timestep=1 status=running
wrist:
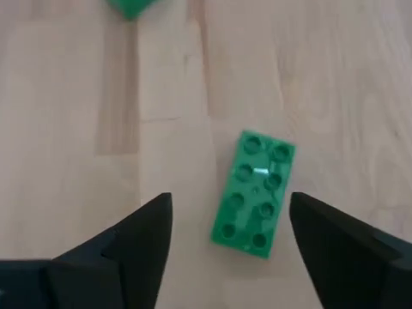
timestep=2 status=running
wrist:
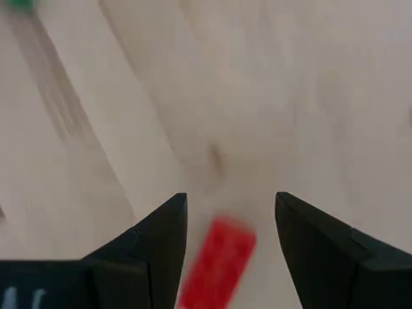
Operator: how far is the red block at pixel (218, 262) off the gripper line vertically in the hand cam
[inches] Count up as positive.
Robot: -3.0
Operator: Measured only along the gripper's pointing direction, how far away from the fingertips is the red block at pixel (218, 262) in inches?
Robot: 2.1
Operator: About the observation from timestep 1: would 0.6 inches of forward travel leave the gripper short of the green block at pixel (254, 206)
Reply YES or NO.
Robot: YES
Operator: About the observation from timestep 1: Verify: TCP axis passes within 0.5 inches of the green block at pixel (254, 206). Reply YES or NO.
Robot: NO
